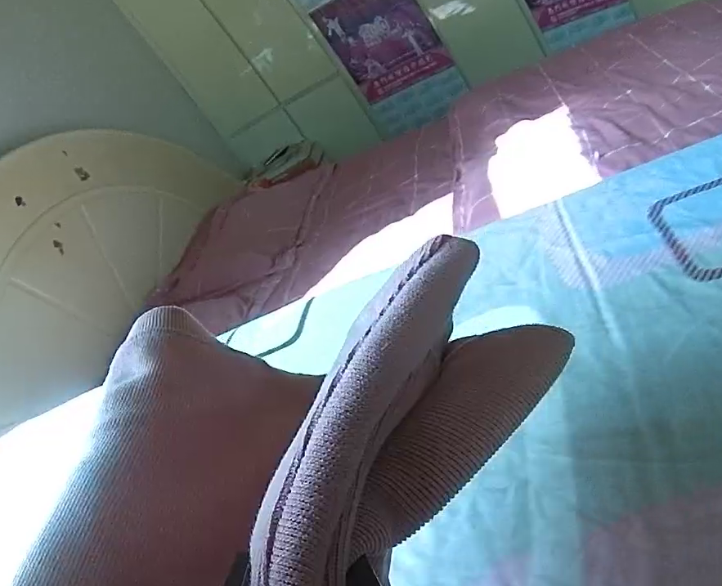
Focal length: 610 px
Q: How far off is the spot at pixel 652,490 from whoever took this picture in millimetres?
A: 239 millimeters
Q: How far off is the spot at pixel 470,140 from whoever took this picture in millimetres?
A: 1429 millimeters
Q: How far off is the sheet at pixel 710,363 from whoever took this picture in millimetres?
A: 277 millimeters
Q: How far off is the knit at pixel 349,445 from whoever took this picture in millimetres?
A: 108 millimeters
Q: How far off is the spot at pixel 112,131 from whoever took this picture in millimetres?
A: 1795 millimeters
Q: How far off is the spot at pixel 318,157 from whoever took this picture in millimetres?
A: 2398 millimeters
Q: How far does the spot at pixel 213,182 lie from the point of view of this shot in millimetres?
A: 2225 millimeters
